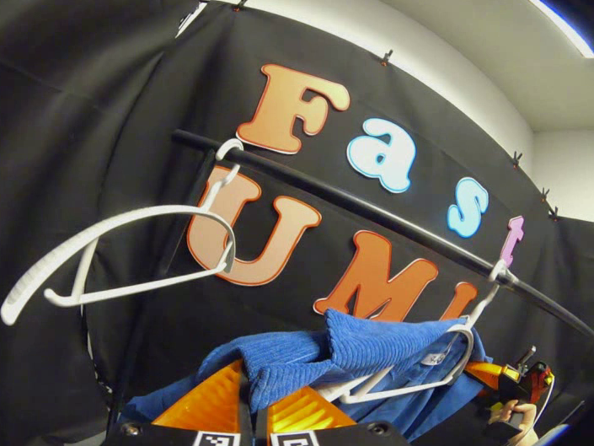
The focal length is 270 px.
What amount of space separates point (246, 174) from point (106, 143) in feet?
1.272

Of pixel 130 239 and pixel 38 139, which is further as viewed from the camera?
pixel 130 239

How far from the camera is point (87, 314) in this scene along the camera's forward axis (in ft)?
2.122

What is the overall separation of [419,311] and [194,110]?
3.159 ft

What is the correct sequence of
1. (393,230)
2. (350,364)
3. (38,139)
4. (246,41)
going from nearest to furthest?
(350,364) → (393,230) → (38,139) → (246,41)

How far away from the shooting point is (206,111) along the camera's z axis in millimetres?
630

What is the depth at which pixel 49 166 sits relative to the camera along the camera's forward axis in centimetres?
37.0

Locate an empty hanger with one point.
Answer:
(114, 261)

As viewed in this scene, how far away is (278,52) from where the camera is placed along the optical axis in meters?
0.652

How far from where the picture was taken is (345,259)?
724mm

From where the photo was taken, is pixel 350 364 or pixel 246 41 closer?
pixel 350 364

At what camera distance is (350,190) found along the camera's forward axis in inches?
28.13

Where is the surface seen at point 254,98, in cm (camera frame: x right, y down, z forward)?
(-10.2, -38.3, 65.0)

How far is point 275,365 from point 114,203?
705mm

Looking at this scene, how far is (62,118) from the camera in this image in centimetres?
34.7

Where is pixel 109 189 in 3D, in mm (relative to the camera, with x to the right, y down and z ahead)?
(-502, -111, 595)

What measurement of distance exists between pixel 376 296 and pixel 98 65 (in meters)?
0.981

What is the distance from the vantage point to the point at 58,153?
15.04 inches
